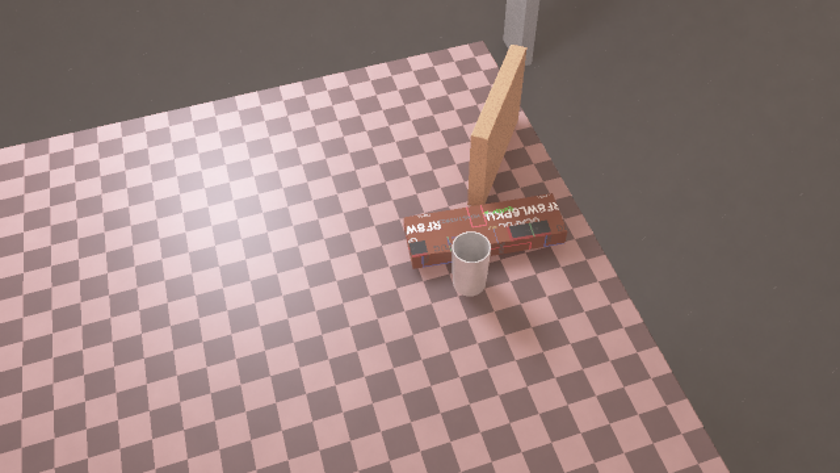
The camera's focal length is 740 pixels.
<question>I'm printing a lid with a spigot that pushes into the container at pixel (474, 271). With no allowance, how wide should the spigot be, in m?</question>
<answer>0.048</answer>
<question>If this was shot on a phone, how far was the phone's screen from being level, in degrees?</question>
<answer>37</answer>
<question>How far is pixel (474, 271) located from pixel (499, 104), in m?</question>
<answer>0.243</answer>
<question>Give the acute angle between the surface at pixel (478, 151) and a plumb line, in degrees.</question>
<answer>0</answer>
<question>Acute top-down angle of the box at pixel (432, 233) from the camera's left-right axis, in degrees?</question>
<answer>11</answer>
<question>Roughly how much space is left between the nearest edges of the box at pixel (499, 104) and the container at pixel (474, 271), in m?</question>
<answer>0.108</answer>
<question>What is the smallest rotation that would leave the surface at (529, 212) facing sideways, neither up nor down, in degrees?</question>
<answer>90</answer>
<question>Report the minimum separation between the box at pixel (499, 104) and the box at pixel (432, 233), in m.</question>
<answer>0.014</answer>
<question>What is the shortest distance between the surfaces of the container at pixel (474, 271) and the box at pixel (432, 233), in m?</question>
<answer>0.013</answer>
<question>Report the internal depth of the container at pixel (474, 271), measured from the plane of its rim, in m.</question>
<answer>0.080</answer>
